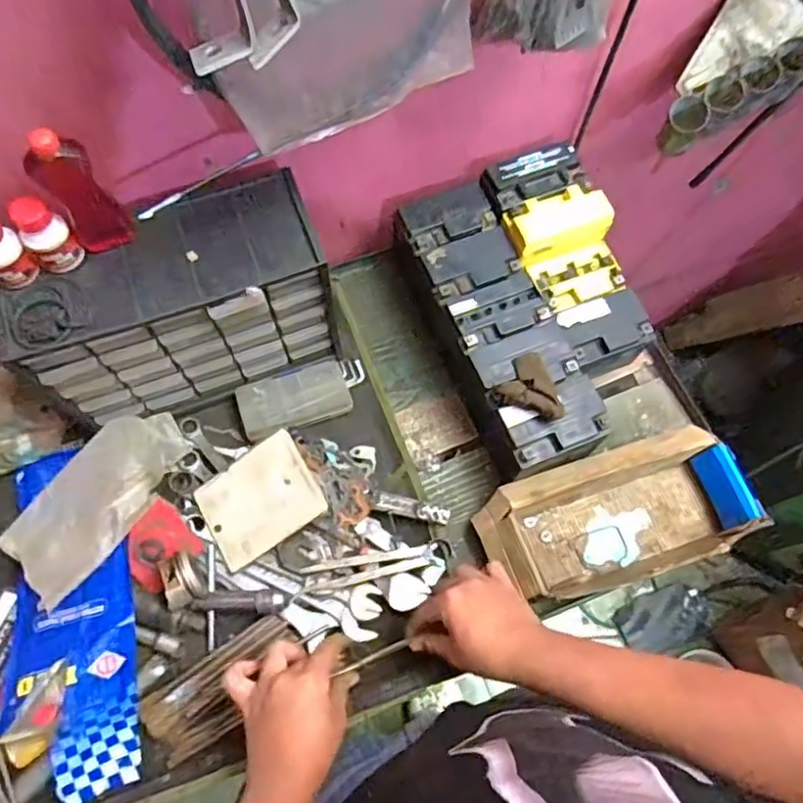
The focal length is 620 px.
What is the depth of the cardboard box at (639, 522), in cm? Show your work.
Opposite edges: (489, 559), (743, 474)
Real span: about 29.4 cm
Span in the image = sqrt((743 - 489)^2 + (559 - 474)^2) = 268 px
Depth = focal length * real span / span in the image = 620 * 29.4 / 268 = 68.0 cm
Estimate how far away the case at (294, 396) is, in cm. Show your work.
Opposite edges: (240, 417), (347, 384)
Real span: about 13.3 cm
Span in the image = sqrt((347 - 240)^2 + (417 - 384)^2) = 112 px
Depth = focal length * real span / span in the image = 620 * 13.3 / 112 = 73.6 cm
